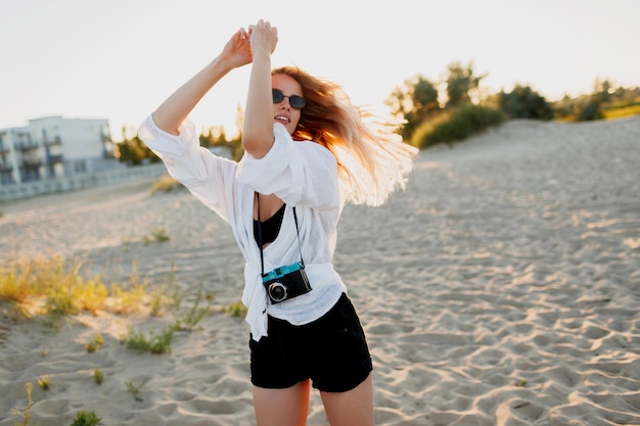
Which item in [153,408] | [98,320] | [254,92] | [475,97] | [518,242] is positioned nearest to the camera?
[254,92]

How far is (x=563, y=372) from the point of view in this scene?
3.26m

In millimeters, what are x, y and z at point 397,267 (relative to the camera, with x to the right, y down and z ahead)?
(1001, 703, 6184)

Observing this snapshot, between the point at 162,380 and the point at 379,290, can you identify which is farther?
the point at 379,290

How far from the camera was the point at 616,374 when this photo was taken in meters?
3.16

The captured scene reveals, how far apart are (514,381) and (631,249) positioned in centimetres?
337

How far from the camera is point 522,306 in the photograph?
448 centimetres

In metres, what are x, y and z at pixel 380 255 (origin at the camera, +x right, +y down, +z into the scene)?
(0.87, 0.62, 6.85)

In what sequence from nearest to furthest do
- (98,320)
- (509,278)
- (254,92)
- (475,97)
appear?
1. (254,92)
2. (98,320)
3. (509,278)
4. (475,97)

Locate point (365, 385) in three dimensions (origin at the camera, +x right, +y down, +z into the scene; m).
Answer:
(0.17, 0.63, 1.74)

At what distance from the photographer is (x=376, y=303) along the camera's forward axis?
4.94m

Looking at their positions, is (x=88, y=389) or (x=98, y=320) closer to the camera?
(x=88, y=389)

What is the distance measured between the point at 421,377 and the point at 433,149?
1933cm

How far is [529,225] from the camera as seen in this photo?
24.4ft

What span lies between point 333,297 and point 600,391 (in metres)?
2.21

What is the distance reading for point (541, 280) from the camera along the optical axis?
511cm

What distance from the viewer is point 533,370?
333cm

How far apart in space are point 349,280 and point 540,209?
14.1 feet

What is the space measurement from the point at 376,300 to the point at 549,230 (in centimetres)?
342

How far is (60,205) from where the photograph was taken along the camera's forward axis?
69.9ft

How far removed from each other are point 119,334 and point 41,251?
21.8 ft

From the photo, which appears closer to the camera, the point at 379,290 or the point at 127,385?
the point at 127,385

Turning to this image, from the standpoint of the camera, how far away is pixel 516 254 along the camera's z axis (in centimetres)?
612
